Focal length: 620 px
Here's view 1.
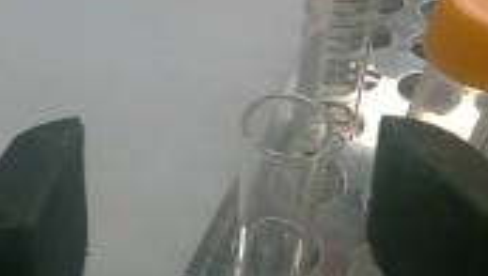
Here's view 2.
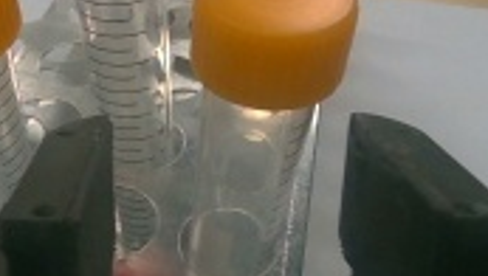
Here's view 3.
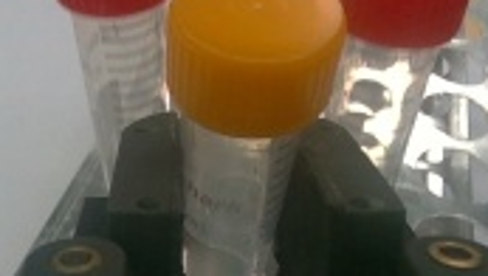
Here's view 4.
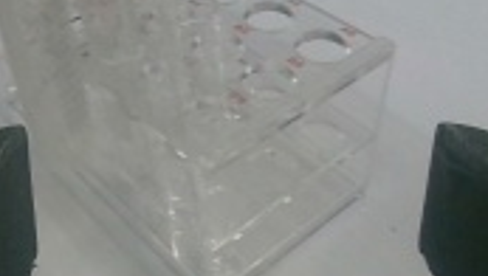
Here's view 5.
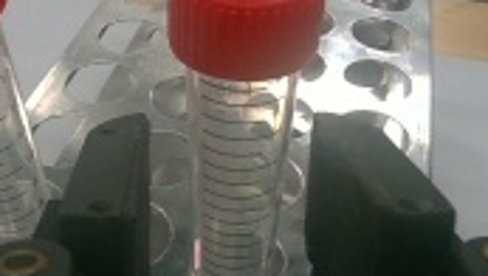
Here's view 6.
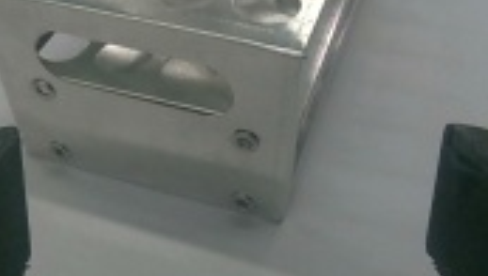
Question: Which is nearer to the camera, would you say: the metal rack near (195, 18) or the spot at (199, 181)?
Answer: the metal rack near (195, 18)

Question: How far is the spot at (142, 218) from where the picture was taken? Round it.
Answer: about 21cm

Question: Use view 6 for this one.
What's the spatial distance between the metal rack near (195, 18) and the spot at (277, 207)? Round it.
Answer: about 7cm

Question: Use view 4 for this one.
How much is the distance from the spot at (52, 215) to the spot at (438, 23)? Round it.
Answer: about 22cm

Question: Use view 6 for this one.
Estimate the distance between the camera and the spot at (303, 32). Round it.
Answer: about 17cm

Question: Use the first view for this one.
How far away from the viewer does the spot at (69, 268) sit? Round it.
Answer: about 9cm

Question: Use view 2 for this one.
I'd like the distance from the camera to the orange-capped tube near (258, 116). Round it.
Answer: about 8cm

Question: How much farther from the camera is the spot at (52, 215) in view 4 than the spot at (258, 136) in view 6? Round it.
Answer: 6cm

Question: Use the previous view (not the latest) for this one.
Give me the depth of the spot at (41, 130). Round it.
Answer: about 15cm

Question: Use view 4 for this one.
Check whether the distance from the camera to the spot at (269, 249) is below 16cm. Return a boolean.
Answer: false

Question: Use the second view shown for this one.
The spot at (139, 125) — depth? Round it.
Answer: about 12cm

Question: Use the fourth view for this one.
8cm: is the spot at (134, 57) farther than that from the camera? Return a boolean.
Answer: true

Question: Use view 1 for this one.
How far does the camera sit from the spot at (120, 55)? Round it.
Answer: about 31cm

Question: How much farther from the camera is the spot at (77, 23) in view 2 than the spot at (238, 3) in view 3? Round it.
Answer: 11cm

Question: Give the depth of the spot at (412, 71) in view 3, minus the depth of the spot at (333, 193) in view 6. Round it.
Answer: -12cm

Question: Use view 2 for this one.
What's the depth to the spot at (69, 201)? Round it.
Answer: about 7cm

